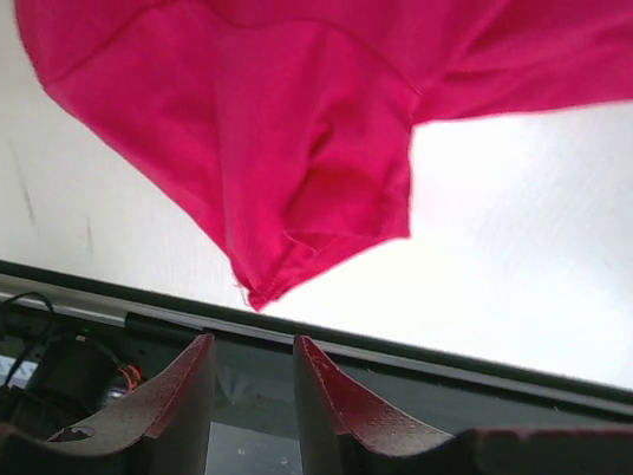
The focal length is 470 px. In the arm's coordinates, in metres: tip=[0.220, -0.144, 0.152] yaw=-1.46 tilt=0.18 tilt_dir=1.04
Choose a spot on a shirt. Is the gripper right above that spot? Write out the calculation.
Shirt: at (266, 130)
Spot straight below the gripper: (288, 166)
Offset right in the picture: about -0.011 m
Offset up in the picture: about 0.019 m
Picture right, in the arm's axes = (cos(yaw), sin(yaw)) = (cos(-1.46), sin(-1.46)) = (0.111, -0.994)
Picture up, in the arm's axes = (-sin(yaw), cos(yaw)) = (0.994, 0.111)
Move = offset right * picture right + offset up * picture up = -0.011 * (0.111, -0.994) + 0.019 * (0.994, 0.111) = (0.018, 0.013) m
New position = tip + move = (0.220, -0.144) + (0.018, 0.013) = (0.238, -0.131) m
Length of the move = sqrt(0.018^2 + 0.013^2) = 0.022 m
Lined up (within 0.02 m)? 0.022 >= 0.02, so no
